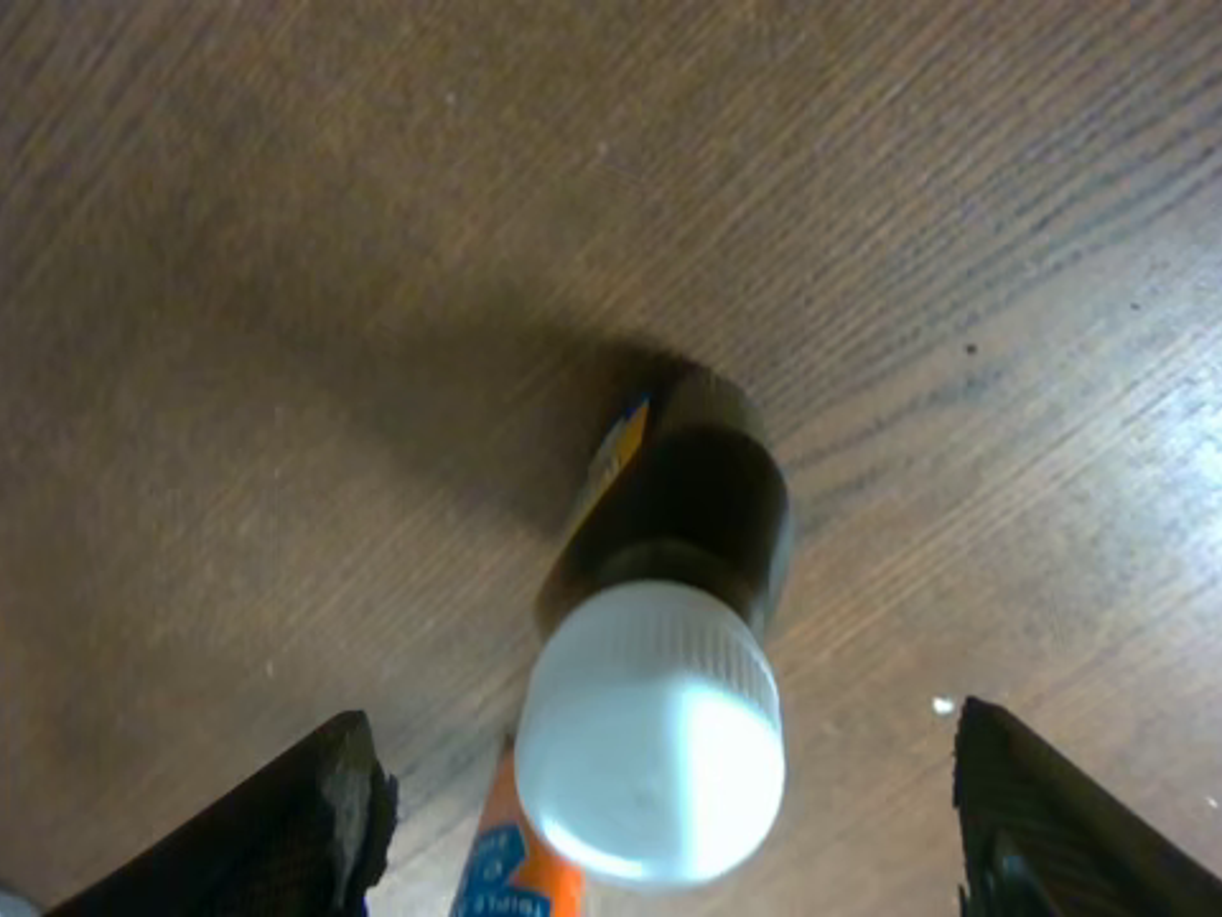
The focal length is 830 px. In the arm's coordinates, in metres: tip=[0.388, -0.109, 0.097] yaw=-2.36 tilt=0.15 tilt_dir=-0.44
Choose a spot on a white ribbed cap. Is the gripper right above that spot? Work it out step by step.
White ribbed cap: at (650, 734)
Where the gripper would land: (632, 759)
Error right in the image ≈ 0.003 m
Error up in the image ≈ 0.008 m
Image right, in the arm's axes = (cos(yaw), sin(yaw)) = (cos(-2.36), sin(-2.36)) = (-0.710, -0.704)
Image up, in the arm's axes = (-sin(yaw), cos(yaw)) = (0.704, -0.710)
Move = error right × image right + error up × image up = 0.003 × (-0.710, -0.704) + 0.008 × (0.704, -0.710) = (0.004, -0.008) m
Target = tip + move = (0.388, -0.109) + (0.004, -0.008) = (0.392, -0.117) m
Length of the move = √(0.004² + (-0.008)²) = 0.009 m
Lined up (within 0.02 m)? 0.009 < 0.02, so yes
